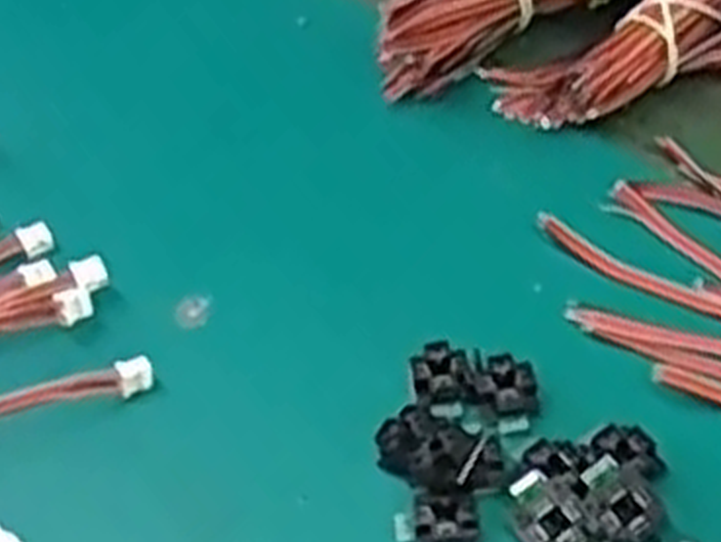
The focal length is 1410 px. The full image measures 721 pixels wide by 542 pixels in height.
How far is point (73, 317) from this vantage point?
0.355 m

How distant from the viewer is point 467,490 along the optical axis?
309 millimetres

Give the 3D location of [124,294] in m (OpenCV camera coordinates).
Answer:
(-0.061, 0.006, 0.368)

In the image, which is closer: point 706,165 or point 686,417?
point 686,417

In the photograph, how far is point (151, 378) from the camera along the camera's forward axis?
34.5cm

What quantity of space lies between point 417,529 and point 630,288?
89 millimetres

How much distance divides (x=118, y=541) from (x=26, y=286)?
0.246 feet

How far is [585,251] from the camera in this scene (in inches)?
14.13

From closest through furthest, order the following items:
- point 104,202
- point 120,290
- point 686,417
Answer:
point 686,417
point 120,290
point 104,202

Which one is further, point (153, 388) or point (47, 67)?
point (47, 67)

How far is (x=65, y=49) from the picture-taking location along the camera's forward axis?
0.450m

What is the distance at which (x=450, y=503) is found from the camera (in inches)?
12.11

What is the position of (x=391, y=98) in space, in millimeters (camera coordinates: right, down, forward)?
(9, -50, 407)

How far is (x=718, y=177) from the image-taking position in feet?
1.214

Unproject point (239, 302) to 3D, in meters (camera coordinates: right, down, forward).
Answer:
(-0.031, 0.008, 0.361)

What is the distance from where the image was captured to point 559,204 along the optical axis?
37.2 cm

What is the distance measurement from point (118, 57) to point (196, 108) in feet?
0.113

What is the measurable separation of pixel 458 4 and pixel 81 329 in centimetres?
13.7

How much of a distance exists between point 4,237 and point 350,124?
0.101 metres

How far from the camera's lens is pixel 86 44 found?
450 millimetres

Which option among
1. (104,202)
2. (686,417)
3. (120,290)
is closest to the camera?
(686,417)

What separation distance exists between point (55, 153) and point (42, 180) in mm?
19
